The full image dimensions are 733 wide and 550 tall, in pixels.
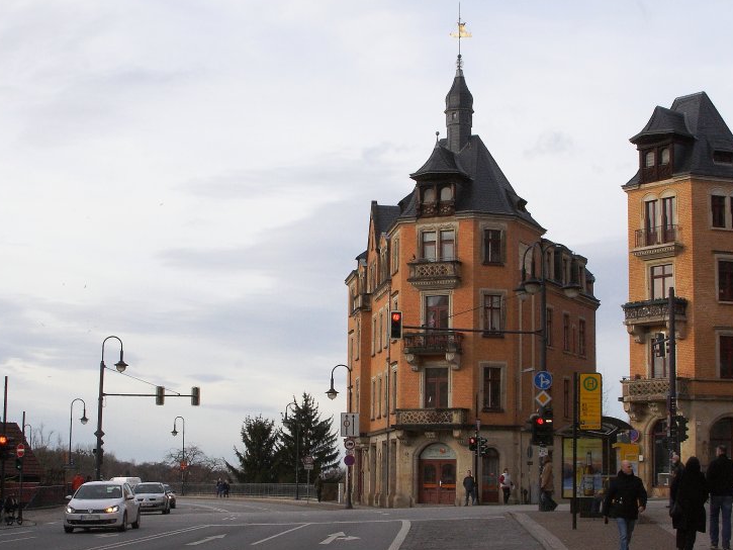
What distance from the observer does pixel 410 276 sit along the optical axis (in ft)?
226

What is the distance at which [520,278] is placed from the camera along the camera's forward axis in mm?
68766

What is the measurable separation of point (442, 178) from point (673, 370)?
27.1m

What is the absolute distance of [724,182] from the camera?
2478 inches

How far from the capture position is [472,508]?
49.5m

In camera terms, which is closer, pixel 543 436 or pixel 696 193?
pixel 543 436

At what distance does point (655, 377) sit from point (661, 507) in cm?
2051

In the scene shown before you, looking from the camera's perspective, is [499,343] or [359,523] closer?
[359,523]

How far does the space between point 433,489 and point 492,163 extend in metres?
19.5

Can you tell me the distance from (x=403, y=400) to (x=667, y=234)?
55.3 ft

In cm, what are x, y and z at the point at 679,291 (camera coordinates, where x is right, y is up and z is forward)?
(1551, -83, 6170)

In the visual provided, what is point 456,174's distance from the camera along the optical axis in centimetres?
6909

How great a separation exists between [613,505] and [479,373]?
156 ft

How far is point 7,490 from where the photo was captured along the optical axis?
55.7m

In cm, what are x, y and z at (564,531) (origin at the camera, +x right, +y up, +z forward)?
(430, -556, 2699)

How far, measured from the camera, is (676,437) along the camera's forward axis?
39711 mm

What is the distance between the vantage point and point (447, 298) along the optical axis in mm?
68271

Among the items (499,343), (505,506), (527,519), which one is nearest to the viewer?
(527,519)

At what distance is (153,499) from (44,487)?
8.92 m

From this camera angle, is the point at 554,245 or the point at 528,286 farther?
the point at 554,245

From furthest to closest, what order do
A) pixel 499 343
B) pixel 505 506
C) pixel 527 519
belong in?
1. pixel 499 343
2. pixel 505 506
3. pixel 527 519

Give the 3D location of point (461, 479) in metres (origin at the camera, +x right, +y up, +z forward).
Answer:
(5.04, -10.86, 66.07)

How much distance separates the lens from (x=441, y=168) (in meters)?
69.2
